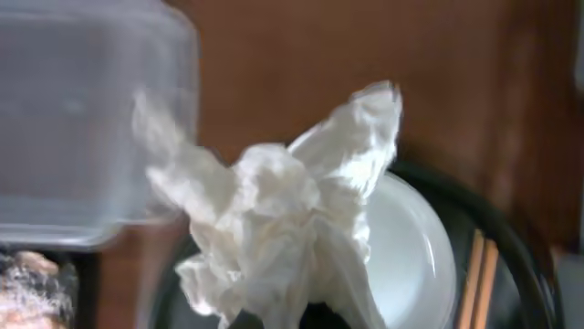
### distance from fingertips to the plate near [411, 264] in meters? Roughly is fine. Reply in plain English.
Approximately 0.21 metres.

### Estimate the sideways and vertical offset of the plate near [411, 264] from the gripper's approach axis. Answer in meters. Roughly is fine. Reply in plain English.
Go 0.11 metres to the right and 0.13 metres down.

